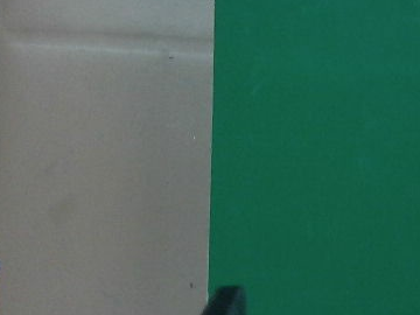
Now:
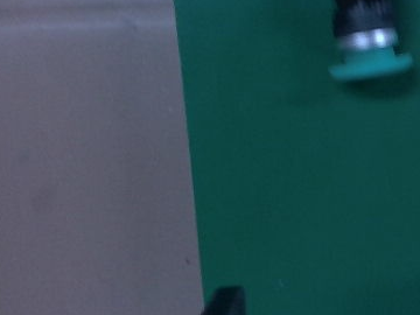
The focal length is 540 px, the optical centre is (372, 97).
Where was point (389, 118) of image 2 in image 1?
[405, 171]
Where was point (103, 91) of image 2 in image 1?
[134, 115]
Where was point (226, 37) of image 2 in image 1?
[261, 80]
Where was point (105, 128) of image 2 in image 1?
[132, 150]
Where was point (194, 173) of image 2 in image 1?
[215, 204]
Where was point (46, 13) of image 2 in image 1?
[91, 36]
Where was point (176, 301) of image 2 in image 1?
out of view
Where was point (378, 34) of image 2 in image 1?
moved
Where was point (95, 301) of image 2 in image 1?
out of view
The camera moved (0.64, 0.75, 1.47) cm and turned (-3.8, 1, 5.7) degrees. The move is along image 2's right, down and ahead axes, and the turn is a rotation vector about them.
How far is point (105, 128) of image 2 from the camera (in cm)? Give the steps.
Same point in image 1: (132, 150)
Lens distortion: small
With the camera's turn undone = (132, 150) rotated by (3.8, -1, -5.7) degrees = (127, 138)
Parallax in x = 127 - 105 = 22 px
Pixels from centre = 127 - 372 = -245 px
Depth = (focal length * move right - pixels from centre * move ahead) / parallax = (540 * 0.64 - (-245) * 1.47) / 22 = (345.6 - (-360.15)) / 22 = 705.75 / 22 = 32.1 cm
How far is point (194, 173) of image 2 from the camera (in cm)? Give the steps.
Same point in image 1: (215, 204)
Lens distortion: small
With the camera's turn undone = (215, 204) rotated by (3.8, -1, -5.7) degrees = (216, 183)
Parallax in x = 216 - 194 = 22 px
Pixels from centre = 216 - 372 = -156 px
Depth = (focal length * move right - pixels from centre * move ahead) / parallax = (540 * 0.64 - (-156) * 1.47) / 22 = (345.6 - (-229.32)) / 22 = 574.92 / 22 = 26.1 cm
